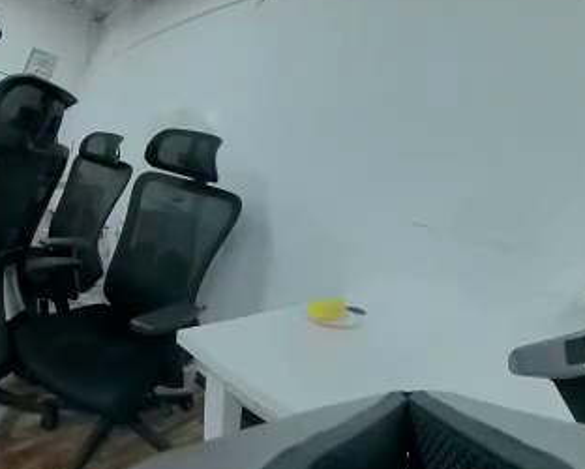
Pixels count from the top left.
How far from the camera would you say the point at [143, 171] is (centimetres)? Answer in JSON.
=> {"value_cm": 148.4}
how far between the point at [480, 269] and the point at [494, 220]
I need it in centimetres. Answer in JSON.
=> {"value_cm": 16.1}
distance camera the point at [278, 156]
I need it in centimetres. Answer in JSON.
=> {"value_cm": 125.8}
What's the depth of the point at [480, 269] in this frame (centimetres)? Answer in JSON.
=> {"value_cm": 72.2}
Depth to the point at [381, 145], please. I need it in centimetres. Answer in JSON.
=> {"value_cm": 96.7}
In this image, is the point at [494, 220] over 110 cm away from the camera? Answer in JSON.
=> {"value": false}
